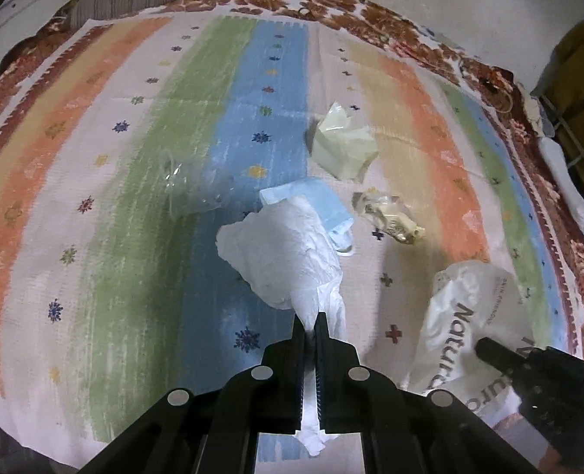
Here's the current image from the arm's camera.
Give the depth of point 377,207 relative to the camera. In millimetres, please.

286

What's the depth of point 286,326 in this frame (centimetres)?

22.8

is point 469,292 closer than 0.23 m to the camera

yep

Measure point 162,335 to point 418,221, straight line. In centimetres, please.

32.5

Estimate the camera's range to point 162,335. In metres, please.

0.198

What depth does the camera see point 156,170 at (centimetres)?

26.5

